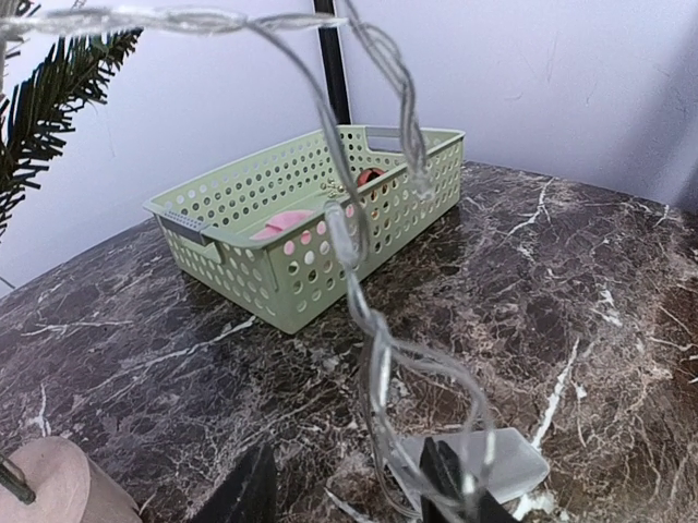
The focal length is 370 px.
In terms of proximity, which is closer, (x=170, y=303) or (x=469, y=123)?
(x=170, y=303)

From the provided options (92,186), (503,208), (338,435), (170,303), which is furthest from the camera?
(92,186)

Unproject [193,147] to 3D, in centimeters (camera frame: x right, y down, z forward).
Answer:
(-25.8, -20.4, 60.6)

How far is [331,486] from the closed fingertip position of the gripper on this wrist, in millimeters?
89

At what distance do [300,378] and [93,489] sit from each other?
0.464ft

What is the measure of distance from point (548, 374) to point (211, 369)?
0.728 ft

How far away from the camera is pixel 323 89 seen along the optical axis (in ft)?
2.502

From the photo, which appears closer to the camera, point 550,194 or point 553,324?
point 553,324

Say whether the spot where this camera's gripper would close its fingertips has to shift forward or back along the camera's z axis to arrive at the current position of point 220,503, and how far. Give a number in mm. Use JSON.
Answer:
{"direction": "back", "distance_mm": 29}

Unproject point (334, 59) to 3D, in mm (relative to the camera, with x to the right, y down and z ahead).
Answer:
(-12, -442, 730)

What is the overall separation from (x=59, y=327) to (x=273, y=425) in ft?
0.930

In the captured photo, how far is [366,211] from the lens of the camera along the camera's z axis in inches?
11.20

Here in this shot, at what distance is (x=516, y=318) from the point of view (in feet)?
0.798

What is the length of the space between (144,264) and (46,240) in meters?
0.235

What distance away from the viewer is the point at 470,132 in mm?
615

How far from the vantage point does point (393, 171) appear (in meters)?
0.291

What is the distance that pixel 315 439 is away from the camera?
0.188 m

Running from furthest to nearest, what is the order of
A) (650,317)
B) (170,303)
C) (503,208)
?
(503,208) → (170,303) → (650,317)

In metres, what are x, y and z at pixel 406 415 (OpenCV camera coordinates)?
(0.037, 0.084, 0.193)

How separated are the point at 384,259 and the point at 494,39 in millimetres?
447

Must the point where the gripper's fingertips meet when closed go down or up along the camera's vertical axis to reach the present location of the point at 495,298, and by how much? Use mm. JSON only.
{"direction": "up", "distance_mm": 28}

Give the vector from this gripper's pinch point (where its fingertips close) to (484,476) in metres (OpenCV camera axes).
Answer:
(0.063, 0.042, 0.049)

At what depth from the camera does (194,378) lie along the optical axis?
0.786ft

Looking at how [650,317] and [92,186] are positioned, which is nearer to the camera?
[650,317]

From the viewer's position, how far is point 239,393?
224 mm

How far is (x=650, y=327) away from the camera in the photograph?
0.662ft

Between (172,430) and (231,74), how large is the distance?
24.18 inches
